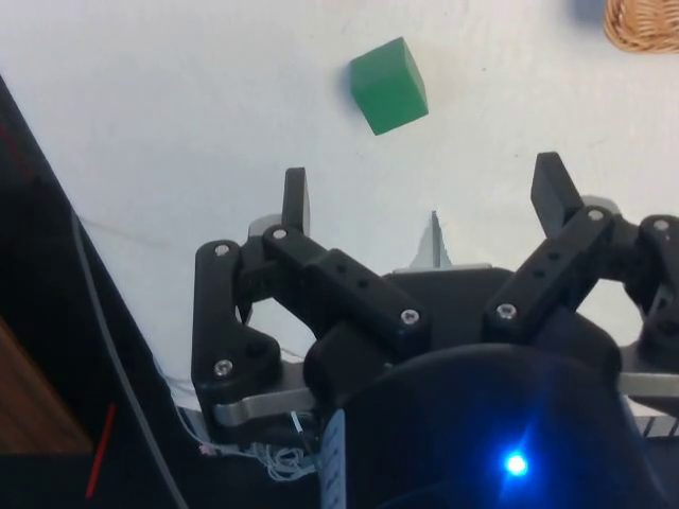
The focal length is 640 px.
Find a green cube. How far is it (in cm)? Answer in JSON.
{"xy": [389, 85], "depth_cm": 52.0}
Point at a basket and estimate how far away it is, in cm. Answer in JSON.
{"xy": [643, 30], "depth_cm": 47.7}
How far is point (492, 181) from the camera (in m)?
0.653
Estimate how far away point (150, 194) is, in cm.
67.5
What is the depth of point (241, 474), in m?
1.115
